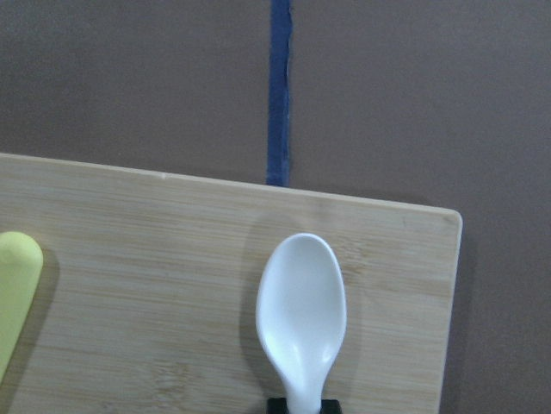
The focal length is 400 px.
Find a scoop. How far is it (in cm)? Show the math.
Position in the image: (301, 301)
Endpoints: (256, 323), (345, 323)
Size in pixels = 345 − 256 = 89 px
Real size ≈ 3.4 cm
Depth = focal length × real size / size in pixels = 400 × 3.4 / 89 = 15.3 cm
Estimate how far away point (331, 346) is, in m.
0.148
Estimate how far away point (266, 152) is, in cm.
18.1
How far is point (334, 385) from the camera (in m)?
0.166
